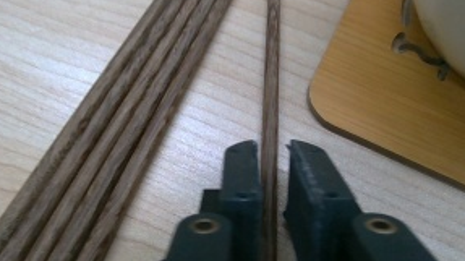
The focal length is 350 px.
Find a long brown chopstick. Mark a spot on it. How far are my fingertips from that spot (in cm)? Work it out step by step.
Where the fingertips would meet: at (269, 168), depth ≈ 11.2 cm
Long brown chopstick: at (102, 145), depth ≈ 11.7 cm
Ahead = object depth - fingertip depth = 11.7 - 11.2 = 0.5 cm
Right of the fingertips ≈ -5.5 cm
Down from the fingertips ≈ -0.7 cm
Distance = sqrt(ahead^2 + right^2 + down^2) = sqrt(0.5^2 + (-5.5)^2 + (-0.7)^2) = 5.6 cm
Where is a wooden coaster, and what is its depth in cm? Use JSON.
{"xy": [379, 96], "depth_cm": 12.6}
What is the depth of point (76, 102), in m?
0.126
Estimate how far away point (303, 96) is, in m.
0.129
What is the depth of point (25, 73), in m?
0.129
